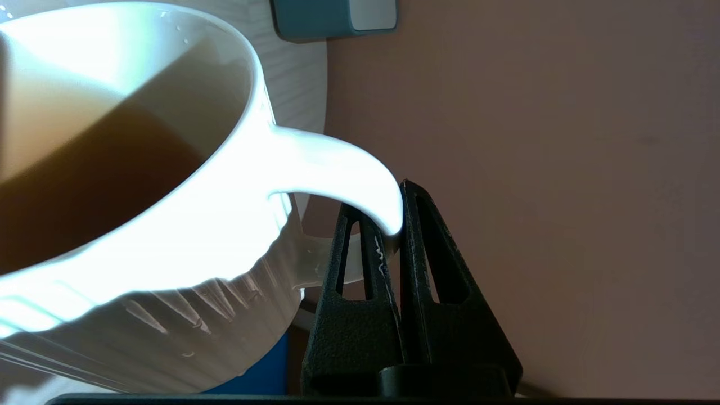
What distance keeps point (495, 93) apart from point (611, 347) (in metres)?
0.340

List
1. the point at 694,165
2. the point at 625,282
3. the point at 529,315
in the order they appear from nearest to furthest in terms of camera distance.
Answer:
the point at 694,165
the point at 625,282
the point at 529,315

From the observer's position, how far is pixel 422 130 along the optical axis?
1.449 feet

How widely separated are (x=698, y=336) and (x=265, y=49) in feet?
1.791

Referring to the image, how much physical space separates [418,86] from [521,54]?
114 mm

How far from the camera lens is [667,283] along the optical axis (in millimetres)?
375

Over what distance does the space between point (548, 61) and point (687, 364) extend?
37.1cm

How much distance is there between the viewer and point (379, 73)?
440mm

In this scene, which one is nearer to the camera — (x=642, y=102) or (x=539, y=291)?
(x=642, y=102)

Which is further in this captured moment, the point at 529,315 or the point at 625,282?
the point at 529,315

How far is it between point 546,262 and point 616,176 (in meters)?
0.127

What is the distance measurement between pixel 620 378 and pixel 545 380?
92mm

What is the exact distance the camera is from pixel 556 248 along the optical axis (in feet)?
1.375

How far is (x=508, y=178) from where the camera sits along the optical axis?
1.357 ft

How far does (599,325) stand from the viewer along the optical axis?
0.432m

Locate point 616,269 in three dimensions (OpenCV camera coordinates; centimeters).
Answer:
(28.2, 7.2, 39.6)

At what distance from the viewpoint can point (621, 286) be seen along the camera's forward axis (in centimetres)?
40.0

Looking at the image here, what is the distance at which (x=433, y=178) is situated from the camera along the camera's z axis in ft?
1.517

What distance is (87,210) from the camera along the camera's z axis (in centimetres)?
13.0

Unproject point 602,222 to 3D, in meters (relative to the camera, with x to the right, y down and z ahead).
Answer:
(0.257, 0.019, 0.383)

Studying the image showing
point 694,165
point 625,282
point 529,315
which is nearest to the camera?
point 694,165

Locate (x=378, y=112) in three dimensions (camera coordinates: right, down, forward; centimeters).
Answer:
(2.2, -11.8, 46.1)

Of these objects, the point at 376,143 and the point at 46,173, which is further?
the point at 376,143
